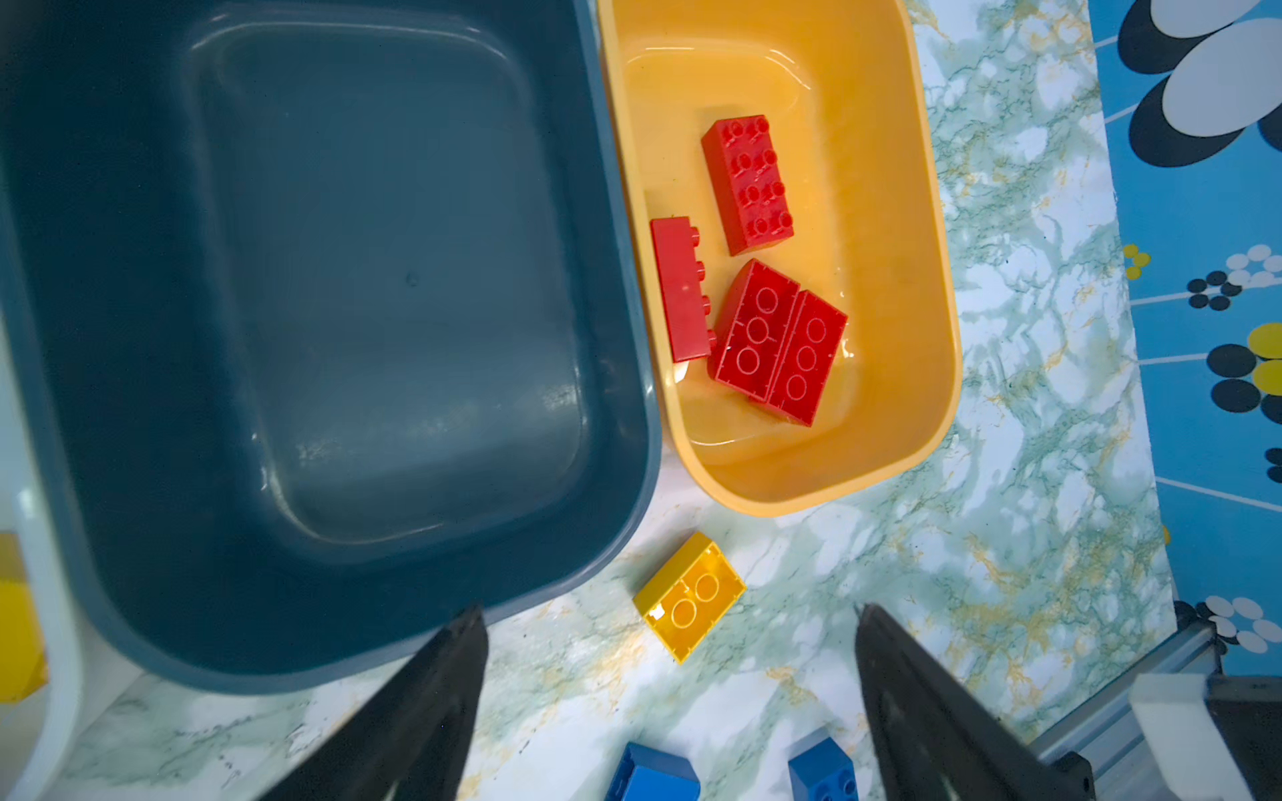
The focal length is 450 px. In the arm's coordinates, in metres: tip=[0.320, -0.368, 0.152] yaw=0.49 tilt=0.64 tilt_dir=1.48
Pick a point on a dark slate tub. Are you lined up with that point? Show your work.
Dark slate tub: at (348, 278)
Spot straight below the gripper: (570, 515)
Error right in the image ≈ -0.090 m
Error up in the image ≈ 0.095 m
Image right, in the arm's axes = (cos(yaw), sin(yaw)) = (cos(0.49), sin(0.49)) = (0.882, 0.471)
Image up, in the arm's axes = (-sin(yaw), cos(yaw)) = (-0.471, 0.882)
Move = error right × image right + error up × image up = -0.090 × (0.882, 0.471) + 0.095 × (-0.471, 0.882) = (-0.124, 0.041) m
New position = tip + move = (0.320, -0.368) + (-0.124, 0.041) = (0.196, -0.327) m
Length of the move = √((-0.124)² + 0.041²) = 0.131 m
Lined up (within 0.02 m)? 0.131 ≥ 0.02, so no
